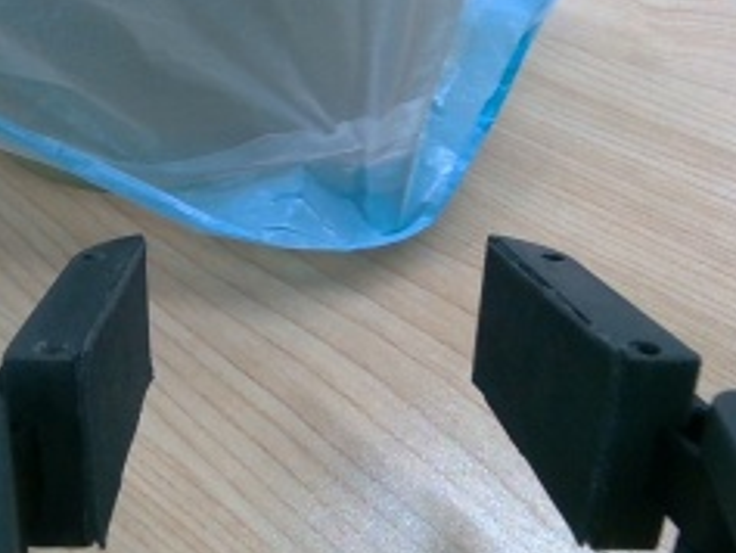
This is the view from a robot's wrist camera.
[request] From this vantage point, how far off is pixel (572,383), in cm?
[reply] 8.4
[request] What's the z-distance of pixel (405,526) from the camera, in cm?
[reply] 13.8
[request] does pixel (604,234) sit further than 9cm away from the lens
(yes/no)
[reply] Yes.
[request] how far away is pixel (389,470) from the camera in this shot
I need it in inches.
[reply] 5.7
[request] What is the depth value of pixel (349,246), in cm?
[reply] 17.5
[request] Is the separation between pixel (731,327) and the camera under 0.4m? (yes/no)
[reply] Yes.
